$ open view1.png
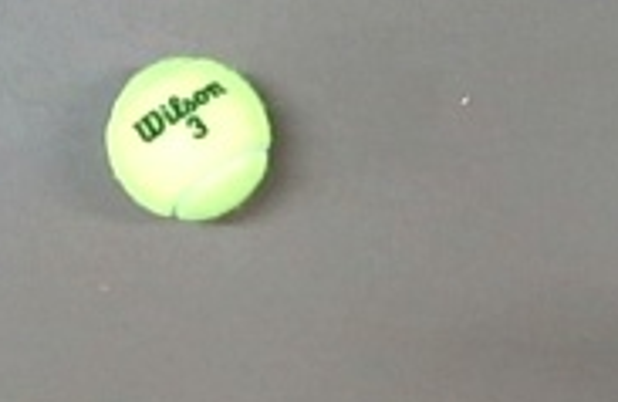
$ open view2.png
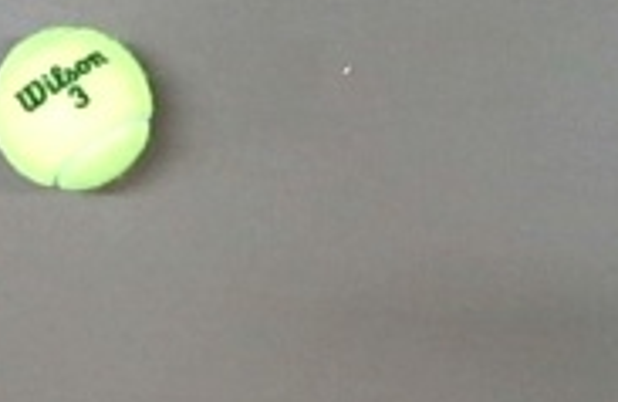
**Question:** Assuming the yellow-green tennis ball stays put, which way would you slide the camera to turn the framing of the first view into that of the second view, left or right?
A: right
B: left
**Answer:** A

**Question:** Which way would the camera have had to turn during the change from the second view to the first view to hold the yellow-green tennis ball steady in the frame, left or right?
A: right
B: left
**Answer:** A

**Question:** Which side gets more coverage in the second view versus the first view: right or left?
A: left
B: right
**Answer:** B

